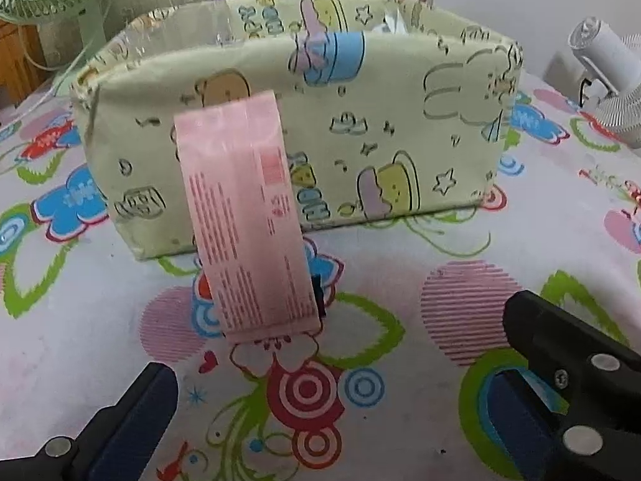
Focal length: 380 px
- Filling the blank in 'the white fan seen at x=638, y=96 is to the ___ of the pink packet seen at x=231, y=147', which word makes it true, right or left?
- right
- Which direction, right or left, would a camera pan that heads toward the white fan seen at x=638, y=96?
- right
